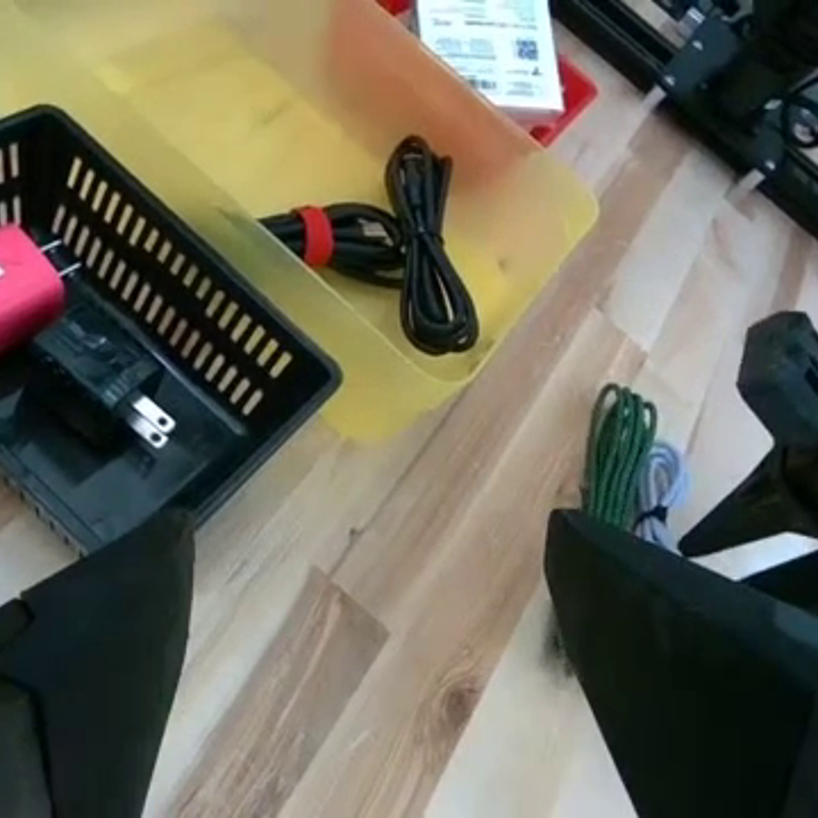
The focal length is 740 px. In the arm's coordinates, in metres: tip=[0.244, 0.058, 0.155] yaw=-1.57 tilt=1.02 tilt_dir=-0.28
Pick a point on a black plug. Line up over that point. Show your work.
Black plug: at (94, 373)
Spot straight below the gripper: (127, 745)
Gap right in the picture ~ -0.037 m
Gap up in the picture ~ 0.110 m
Picture right, in the arm's axes = (cos(yaw), sin(yaw)) = (cos(-1.57), sin(-1.57)) = (0.001, -1.000)
Picture up, in the arm's axes = (-sin(yaw), cos(yaw)) = (1.000, 0.001)
Move = gap right * picture right + gap up * picture up = -0.037 * (0.001, -1.000) + 0.110 * (1.000, 0.001) = (0.110, 0.037) m
Goal = tip + move = (0.244, 0.058) + (0.110, 0.037) = (0.354, 0.095) m
Length of the move = sqrt(0.110**2 + 0.037**2) = 0.116 m
Already lined up (within 0.02 m)? 0.116 >= 0.02, so no
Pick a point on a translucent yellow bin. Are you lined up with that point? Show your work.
Translucent yellow bin: at (251, 101)
Spot straight below the gripper: (127, 745)
Gap right in the picture ~ 0.015 m
Gap up in the picture ~ 0.332 m
Picture right, in the arm's axes = (cos(yaw), sin(yaw)) = (cos(-1.57), sin(-1.57)) = (0.001, -1.000)
Picture up, in the arm's axes = (-sin(yaw), cos(yaw)) = (1.000, 0.001)
Move = gap right * picture right + gap up * picture up = 0.015 * (0.001, -1.000) + 0.332 * (1.000, 0.001) = (0.332, -0.015) m
Goal = tip + move = (0.244, 0.058) + (0.332, -0.015) = (0.576, 0.043) m
Length of the move = sqrt(0.332**2 + (-0.015)**2) = 0.332 m
Lined up (within 0.02 m)? 0.332 >= 0.02, so no
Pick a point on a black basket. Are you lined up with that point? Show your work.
Black basket: at (23, 173)
Spot straight below the gripper: (127, 745)
Gap right in the picture ~ -0.079 m
Gap up in the picture ~ 0.191 m
Picture right, in the arm's axes = (cos(yaw), sin(yaw)) = (cos(-1.57), sin(-1.57)) = (0.001, -1.000)
Picture up, in the arm's axes = (-sin(yaw), cos(yaw)) = (1.000, 0.001)
Move = gap right * picture right + gap up * picture up = -0.079 * (0.001, -1.000) + 0.191 * (1.000, 0.001) = (0.191, 0.079) m
Goal = tip + move = (0.244, 0.058) + (0.191, 0.079) = (0.435, 0.137) m
Length of the move = sqrt(0.191**2 + 0.079**2) = 0.207 m
Lined up (within 0.02 m)? 0.207 >= 0.02, so no
